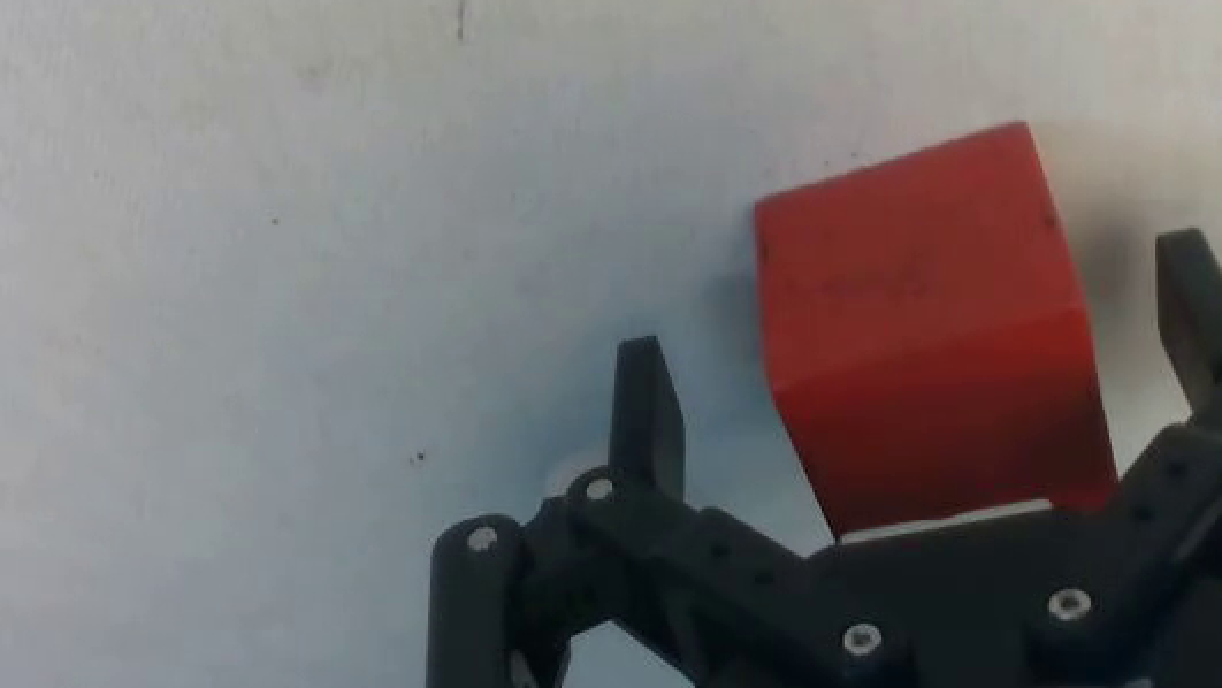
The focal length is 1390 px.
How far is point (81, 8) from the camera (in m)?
0.219
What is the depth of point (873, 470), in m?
0.228
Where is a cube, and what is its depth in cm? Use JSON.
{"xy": [926, 325], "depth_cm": 21.3}
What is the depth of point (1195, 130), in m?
0.242
